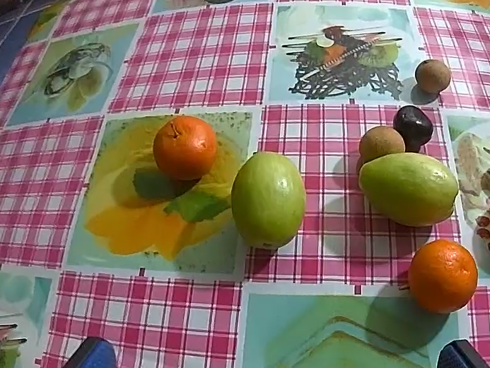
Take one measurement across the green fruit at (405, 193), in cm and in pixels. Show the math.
True size ≈ 3.7 cm
Opposite edges: (398, 222), (416, 152)
Size in the image = √((416 - 398)² + (222 - 152)²) = 72 px
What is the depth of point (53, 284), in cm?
21.5
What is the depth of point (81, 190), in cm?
24.2
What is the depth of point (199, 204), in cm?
22.7
